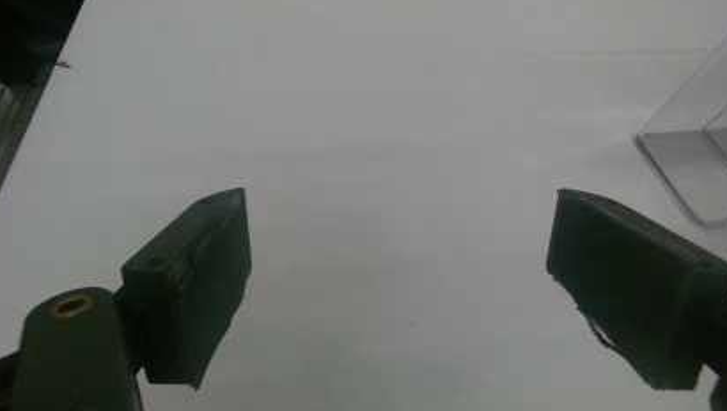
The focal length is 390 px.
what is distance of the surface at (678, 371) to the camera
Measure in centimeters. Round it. Approximately 6 cm.
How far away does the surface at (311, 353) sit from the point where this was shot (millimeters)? Roughly 132 mm from the viewpoint.
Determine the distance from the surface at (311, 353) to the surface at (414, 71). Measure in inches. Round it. ~6 in
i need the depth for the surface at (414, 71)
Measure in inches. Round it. I'd say 9 in.
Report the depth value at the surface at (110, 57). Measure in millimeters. Roughly 210 mm from the viewpoint.
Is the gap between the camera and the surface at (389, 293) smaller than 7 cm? no
